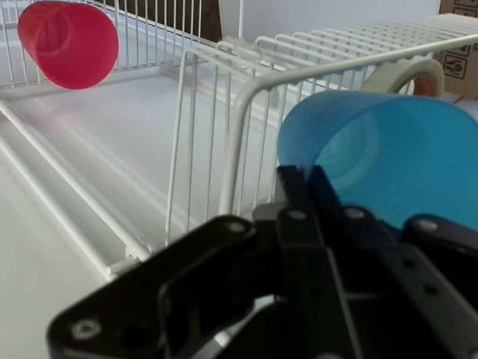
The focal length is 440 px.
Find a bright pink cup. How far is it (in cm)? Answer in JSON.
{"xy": [66, 31], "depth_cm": 41.6}
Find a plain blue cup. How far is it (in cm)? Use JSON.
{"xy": [402, 151], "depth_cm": 19.7}
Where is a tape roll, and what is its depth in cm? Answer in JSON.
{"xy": [420, 69], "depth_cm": 31.2}
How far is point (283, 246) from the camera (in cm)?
10.4
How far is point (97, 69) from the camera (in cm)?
43.1
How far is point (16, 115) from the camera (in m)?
0.45
